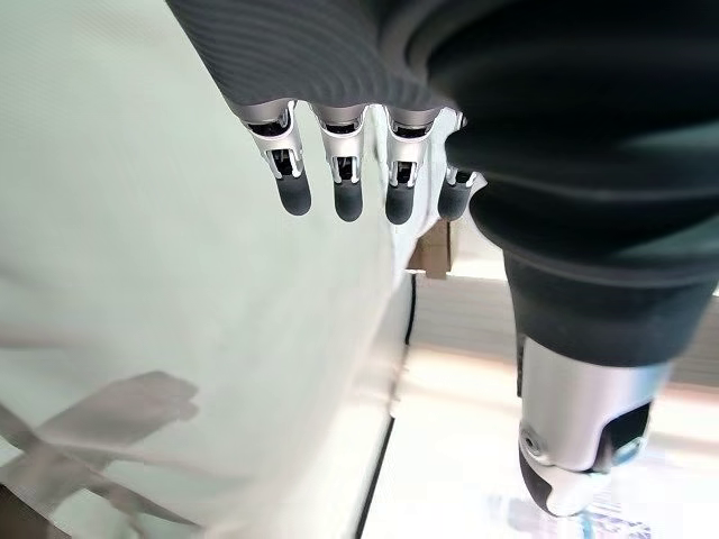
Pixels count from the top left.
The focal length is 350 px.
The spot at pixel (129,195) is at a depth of 225 millimeters.
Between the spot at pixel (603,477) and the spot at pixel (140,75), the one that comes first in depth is the spot at pixel (603,477).
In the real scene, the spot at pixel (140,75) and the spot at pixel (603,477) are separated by 311 millimeters, point to point.
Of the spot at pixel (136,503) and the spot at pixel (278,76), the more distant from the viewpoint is the spot at pixel (136,503).
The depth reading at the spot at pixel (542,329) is 63 millimeters.
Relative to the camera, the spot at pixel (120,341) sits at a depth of 271 millimeters.
